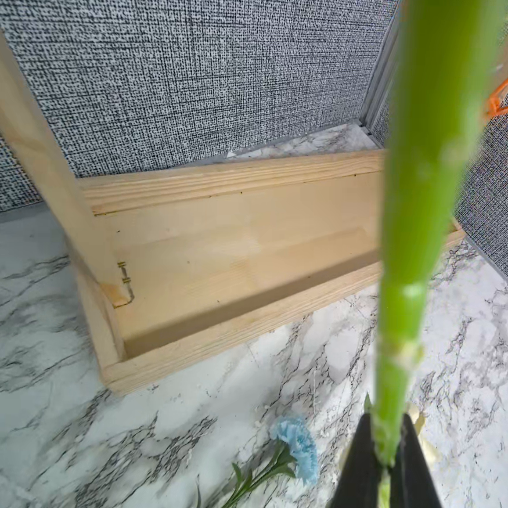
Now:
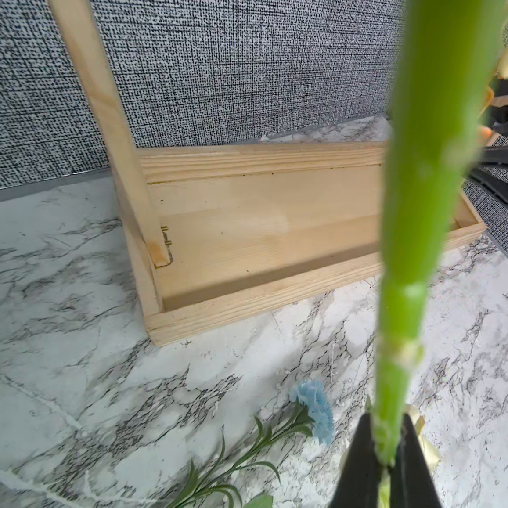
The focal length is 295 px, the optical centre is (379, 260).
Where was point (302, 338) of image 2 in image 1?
[281, 368]
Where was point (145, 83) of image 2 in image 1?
[92, 105]
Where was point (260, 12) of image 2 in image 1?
[216, 24]
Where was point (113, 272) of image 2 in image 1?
[65, 317]
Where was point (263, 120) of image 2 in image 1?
[229, 135]
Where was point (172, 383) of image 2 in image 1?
[139, 434]
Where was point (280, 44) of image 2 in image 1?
[242, 56]
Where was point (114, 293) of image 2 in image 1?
[68, 341]
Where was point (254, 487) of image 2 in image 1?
out of view
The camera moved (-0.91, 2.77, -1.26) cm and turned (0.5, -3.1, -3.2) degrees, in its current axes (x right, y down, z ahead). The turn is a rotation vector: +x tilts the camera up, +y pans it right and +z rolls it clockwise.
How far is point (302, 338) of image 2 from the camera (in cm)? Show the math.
In image 1: (281, 368)
Lens distortion: small, but non-square pixels can throw off triangulation
Estimated depth ~ 39.4 cm
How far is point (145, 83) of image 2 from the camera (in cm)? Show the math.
In image 1: (92, 105)
Lens distortion: small, but non-square pixels can throw off triangulation
Estimated depth ~ 38.8 cm
